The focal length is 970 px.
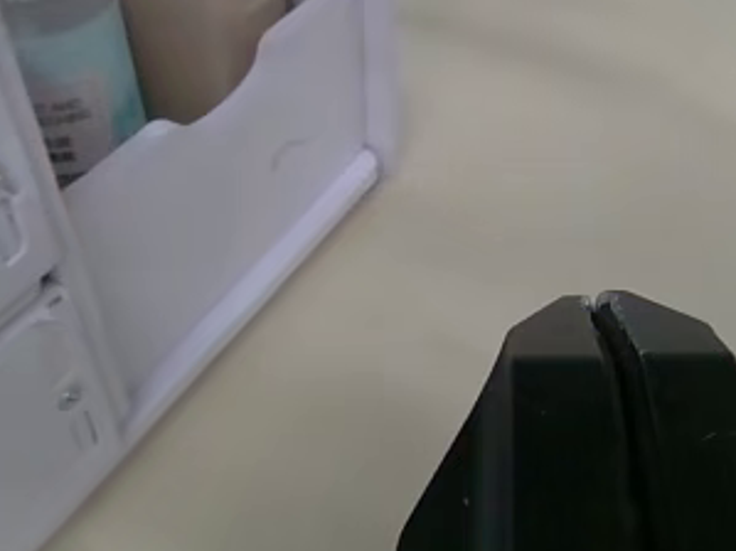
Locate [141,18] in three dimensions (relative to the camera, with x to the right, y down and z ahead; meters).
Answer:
(-0.051, -0.059, 0.228)

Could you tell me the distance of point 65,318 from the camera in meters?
0.18

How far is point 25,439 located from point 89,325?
2.3cm

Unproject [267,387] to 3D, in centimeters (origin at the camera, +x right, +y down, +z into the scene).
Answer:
(-2.4, 2.6, 24.0)

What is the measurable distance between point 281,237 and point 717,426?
0.641ft

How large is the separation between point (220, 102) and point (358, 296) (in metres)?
0.06

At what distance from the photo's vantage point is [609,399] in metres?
0.07

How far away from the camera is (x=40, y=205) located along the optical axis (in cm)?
16.9

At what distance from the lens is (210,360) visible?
243 mm

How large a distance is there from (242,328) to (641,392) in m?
0.19

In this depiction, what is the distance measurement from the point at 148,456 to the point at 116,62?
8.6 centimetres

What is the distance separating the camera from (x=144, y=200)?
0.671ft

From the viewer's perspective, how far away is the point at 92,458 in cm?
20.9

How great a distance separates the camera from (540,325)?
0.272ft

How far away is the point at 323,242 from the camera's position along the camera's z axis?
10.89 inches

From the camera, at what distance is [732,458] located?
6.5 cm

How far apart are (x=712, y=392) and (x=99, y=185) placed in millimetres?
147

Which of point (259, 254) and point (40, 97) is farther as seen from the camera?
point (259, 254)

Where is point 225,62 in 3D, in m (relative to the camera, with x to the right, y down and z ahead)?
(-0.034, -0.052, 0.240)
